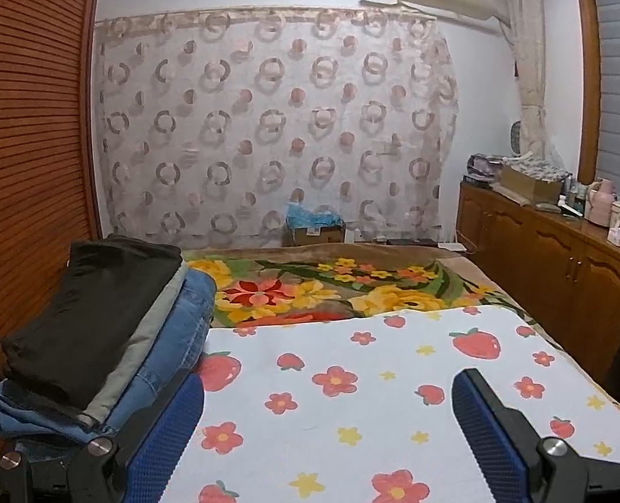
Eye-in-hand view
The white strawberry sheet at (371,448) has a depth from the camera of 28.5 cm.
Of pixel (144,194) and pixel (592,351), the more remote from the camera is pixel (144,194).
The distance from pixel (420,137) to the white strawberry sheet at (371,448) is 197.4 cm.
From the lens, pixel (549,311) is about 133.9 cm away.
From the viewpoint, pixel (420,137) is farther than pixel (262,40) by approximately 25.6 cm.
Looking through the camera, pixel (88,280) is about 31.6 cm away.
